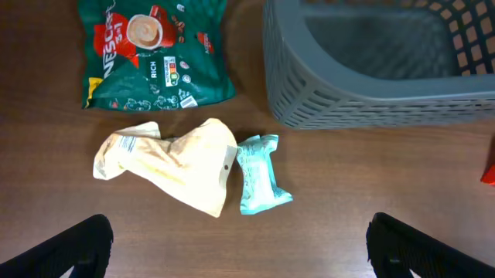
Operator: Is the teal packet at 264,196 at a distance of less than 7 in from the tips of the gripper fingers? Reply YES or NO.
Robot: NO
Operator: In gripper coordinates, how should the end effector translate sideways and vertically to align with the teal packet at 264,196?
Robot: 0.9 in right; 6.7 in down
